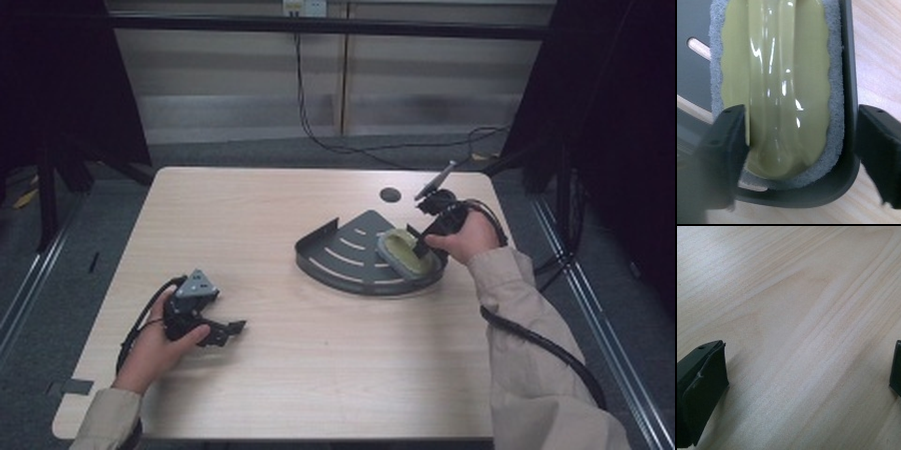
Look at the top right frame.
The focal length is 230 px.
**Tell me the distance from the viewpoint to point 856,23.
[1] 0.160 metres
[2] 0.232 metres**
[1]

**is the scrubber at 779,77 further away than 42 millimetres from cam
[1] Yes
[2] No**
[1]

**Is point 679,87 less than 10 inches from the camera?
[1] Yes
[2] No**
[1]

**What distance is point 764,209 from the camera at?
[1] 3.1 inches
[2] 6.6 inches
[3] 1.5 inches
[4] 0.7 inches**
[2]

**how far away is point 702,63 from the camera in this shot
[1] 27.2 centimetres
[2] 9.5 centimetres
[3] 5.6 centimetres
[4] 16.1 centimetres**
[4]

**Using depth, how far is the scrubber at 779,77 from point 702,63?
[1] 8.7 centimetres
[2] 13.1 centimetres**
[1]

